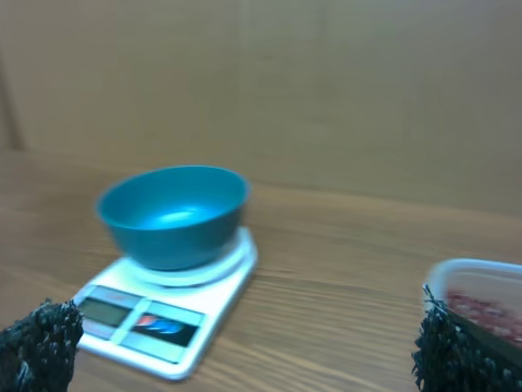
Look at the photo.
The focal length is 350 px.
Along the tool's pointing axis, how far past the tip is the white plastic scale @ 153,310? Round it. 0.19 metres or so.
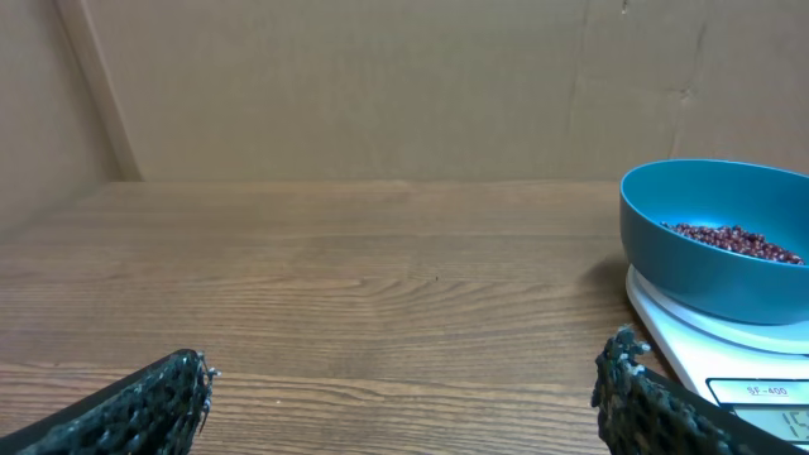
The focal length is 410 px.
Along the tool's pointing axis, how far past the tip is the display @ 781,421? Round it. 0.09 metres or so.
